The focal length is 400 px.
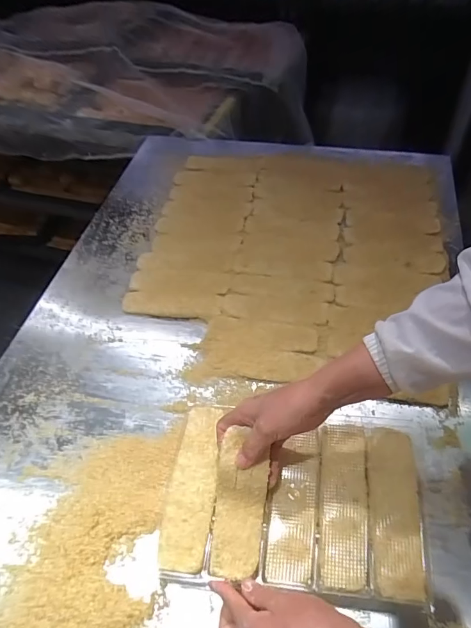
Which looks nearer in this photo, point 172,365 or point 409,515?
point 409,515

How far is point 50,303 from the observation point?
79.2cm

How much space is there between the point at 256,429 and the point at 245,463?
44mm

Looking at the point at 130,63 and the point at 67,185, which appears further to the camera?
the point at 67,185

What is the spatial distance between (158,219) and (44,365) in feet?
1.284

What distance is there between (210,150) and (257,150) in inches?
4.98

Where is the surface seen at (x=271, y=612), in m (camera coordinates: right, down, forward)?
(0.034, 0.278, 0.359)

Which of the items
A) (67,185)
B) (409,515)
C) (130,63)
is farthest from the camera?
(67,185)

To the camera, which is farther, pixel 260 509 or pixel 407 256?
pixel 407 256

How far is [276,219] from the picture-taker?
879 millimetres

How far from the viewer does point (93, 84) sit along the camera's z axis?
4.298 feet

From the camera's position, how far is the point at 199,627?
45.1cm

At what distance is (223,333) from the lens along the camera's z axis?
2.281 ft

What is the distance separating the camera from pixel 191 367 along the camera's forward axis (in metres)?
0.676

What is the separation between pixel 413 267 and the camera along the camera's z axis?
0.751m

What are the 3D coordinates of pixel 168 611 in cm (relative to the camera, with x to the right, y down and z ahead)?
(-7.7, 35.0, 46.5)

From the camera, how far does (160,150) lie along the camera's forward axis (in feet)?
3.543

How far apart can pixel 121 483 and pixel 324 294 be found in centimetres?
45.3

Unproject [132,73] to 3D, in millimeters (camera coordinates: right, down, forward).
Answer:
(-310, -738, 1319)

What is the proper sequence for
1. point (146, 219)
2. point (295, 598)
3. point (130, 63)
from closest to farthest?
1. point (295, 598)
2. point (146, 219)
3. point (130, 63)

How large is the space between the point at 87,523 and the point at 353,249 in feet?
2.119

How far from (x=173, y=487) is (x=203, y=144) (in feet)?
2.944

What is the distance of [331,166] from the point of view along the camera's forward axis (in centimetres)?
97.2
